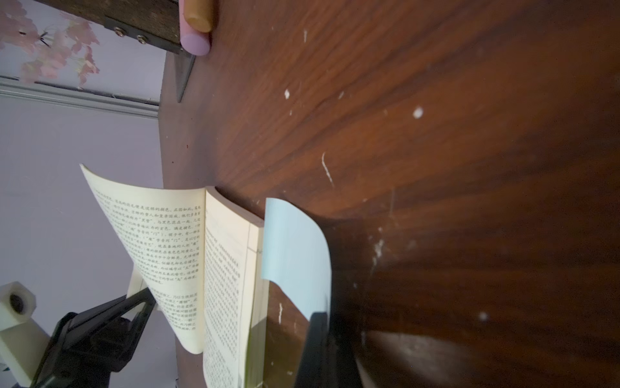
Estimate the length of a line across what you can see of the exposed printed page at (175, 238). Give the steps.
True span: about 9.0 cm
Endpoints: (134, 263), (203, 222)
Span in pixels = sqrt((203 - 134)^2 + (263 - 222)^2) = 80 px
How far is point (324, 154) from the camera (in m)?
0.10
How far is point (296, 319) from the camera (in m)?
0.12
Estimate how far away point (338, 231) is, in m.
0.10
